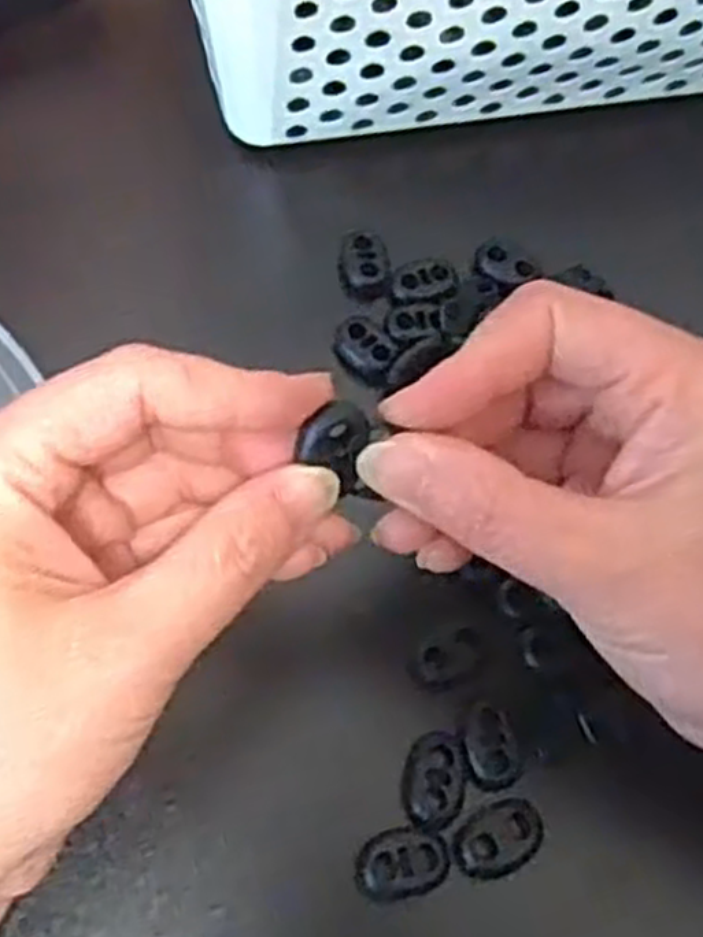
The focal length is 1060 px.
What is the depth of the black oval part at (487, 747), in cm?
27.6
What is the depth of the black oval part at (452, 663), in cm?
28.8
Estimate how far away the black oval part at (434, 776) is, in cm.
27.2
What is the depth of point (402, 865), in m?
0.260
